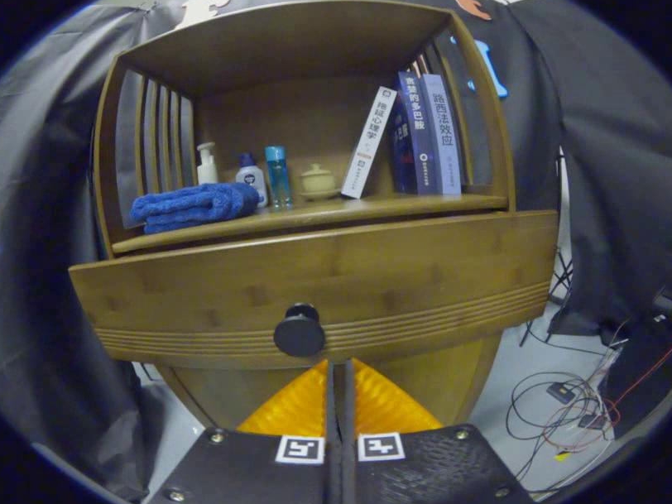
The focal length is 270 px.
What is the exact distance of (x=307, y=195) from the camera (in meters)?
0.52

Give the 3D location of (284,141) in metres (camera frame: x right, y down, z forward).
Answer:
(-0.123, -0.300, 0.588)

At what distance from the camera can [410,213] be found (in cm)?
29.1

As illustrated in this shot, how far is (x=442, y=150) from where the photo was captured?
0.38m

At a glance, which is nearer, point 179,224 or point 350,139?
point 179,224

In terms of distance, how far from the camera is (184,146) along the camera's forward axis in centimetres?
51.0

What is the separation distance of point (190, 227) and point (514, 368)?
1189mm

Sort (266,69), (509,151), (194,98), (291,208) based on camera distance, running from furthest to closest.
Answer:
(194,98), (266,69), (291,208), (509,151)

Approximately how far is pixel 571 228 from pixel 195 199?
1205 millimetres

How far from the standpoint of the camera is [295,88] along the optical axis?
55.0 centimetres

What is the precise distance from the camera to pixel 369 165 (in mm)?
442

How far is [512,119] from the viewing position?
63.1 cm

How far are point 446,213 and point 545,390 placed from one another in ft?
3.21

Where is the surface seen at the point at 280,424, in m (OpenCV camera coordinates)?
(-0.021, 0.073, 0.080)

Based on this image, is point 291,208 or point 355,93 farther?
point 355,93

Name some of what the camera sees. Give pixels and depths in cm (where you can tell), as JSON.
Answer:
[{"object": "small lidded cream pot", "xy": [317, 180], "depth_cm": 50.9}, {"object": "white pump bottle", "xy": [207, 164], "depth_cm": 51.6}, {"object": "wooden cabinet", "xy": [285, 51]}, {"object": "white book", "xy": [369, 143], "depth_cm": 43.3}, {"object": "slim clear blue bottle", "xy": [277, 175]}, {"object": "drawer", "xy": [317, 278]}]

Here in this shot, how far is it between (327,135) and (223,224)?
1.373 ft

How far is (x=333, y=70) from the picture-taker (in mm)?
512
